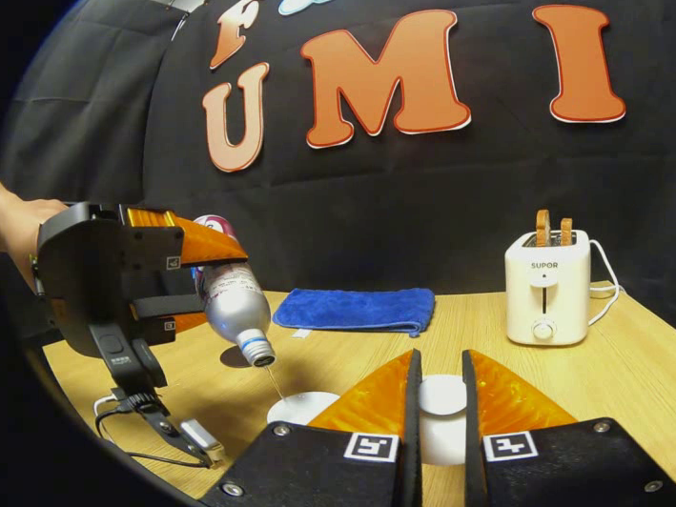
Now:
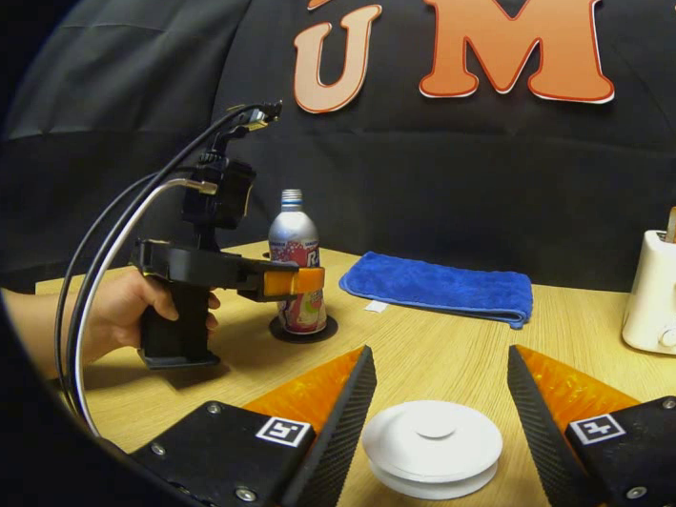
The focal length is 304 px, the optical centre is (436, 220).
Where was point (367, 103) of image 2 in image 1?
[269, 158]
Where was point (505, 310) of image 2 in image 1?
[403, 322]
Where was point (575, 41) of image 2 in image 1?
[431, 73]
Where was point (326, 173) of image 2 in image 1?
[247, 224]
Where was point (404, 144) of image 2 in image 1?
[303, 191]
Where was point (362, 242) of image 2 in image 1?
[290, 280]
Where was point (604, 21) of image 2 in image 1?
[458, 46]
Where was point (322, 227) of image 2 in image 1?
[255, 271]
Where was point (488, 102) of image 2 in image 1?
[364, 145]
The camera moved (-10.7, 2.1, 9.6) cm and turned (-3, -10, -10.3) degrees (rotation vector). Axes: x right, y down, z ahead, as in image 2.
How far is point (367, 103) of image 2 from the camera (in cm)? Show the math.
In image 1: (269, 158)
Lens distortion: too large to triangulate
Estimated depth ≈ 61.8 cm
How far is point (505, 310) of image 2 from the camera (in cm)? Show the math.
In image 1: (403, 322)
Lens distortion: too large to triangulate
Estimated depth ≈ 44.1 cm
